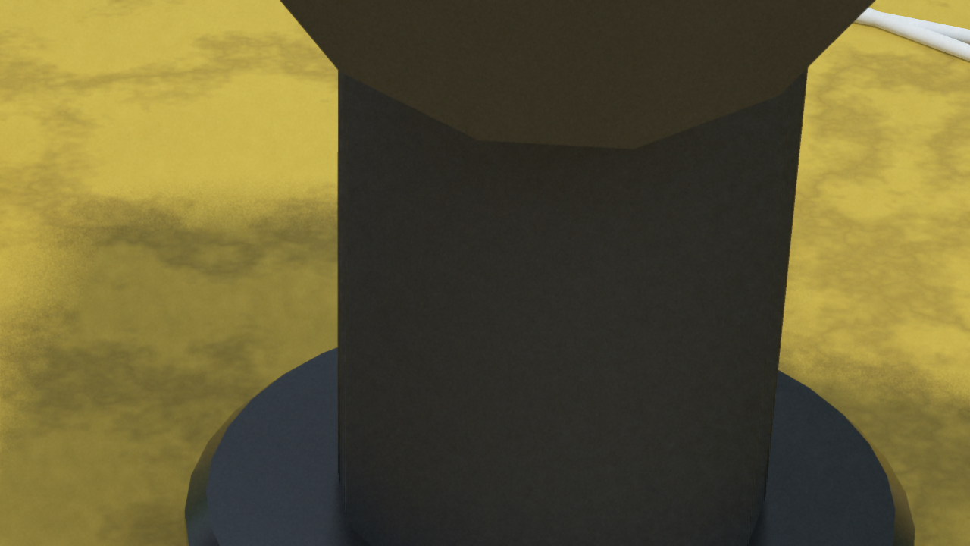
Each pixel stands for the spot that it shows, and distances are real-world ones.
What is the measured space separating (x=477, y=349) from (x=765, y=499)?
0.264 ft

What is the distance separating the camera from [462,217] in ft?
1.320

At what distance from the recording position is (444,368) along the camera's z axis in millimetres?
418

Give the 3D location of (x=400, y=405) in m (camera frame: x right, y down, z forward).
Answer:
(-0.014, 0.022, 0.426)

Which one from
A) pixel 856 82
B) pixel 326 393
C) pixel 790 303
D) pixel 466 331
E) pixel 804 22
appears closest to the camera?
pixel 804 22

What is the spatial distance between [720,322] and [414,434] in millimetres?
55

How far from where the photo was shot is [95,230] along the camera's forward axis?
2.043 ft

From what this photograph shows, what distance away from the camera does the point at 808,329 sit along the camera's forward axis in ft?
1.936

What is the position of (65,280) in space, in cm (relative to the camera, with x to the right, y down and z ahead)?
(-9.9, 0.2, 60.0)

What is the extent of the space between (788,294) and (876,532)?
0.502ft

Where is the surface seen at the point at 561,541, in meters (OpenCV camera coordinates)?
(0.013, 0.045, 0.427)

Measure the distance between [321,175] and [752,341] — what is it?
0.244m

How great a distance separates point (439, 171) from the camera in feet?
1.315

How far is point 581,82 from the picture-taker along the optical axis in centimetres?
36.8

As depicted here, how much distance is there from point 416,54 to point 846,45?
38.5 cm

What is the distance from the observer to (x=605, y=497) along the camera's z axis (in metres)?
0.423

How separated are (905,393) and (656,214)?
0.601ft

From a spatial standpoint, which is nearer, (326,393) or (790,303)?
(326,393)

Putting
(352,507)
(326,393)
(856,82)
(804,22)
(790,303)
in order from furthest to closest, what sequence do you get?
(856,82), (790,303), (326,393), (352,507), (804,22)

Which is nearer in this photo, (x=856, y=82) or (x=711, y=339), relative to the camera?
(x=711, y=339)

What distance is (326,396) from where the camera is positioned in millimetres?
492

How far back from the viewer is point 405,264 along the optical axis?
16.24 inches

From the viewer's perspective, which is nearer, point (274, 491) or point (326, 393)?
point (274, 491)
